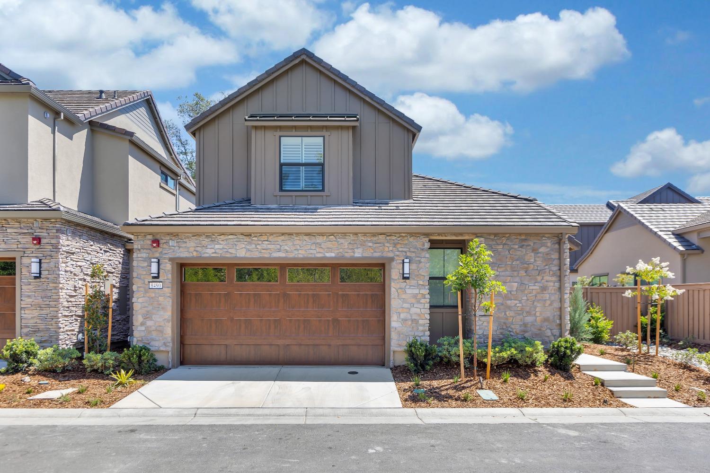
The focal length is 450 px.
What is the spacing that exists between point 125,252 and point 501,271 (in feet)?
35.7

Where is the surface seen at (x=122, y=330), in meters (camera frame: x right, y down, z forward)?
(-6.71, 2.73, 12.89)

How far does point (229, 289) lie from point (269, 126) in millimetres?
4229

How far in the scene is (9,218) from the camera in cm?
1015

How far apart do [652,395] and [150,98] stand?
58.1ft

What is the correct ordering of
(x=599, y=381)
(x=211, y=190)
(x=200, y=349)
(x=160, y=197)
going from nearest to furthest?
(x=599, y=381) → (x=200, y=349) → (x=211, y=190) → (x=160, y=197)

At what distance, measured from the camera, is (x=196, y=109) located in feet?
89.9

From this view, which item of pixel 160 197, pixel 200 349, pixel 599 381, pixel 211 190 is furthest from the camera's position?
pixel 160 197

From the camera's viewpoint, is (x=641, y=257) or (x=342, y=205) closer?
(x=342, y=205)

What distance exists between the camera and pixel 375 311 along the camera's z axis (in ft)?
33.0

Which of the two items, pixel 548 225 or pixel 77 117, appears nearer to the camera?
pixel 548 225

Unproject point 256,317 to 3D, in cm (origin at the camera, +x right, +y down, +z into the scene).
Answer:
(-222, 181, 1004)

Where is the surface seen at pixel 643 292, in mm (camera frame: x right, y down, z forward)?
(6959, 1353, 10773)

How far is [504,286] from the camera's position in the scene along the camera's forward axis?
9.42 metres

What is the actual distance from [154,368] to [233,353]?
1.64 meters

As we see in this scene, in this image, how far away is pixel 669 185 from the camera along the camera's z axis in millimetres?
24594

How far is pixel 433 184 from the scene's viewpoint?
12719mm

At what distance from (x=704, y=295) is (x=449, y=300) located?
6803 mm

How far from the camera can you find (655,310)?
1241 cm

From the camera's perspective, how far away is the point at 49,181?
1123 cm

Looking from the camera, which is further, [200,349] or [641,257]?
[641,257]

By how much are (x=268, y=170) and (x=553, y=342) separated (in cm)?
770

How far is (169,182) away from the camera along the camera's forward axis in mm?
16828
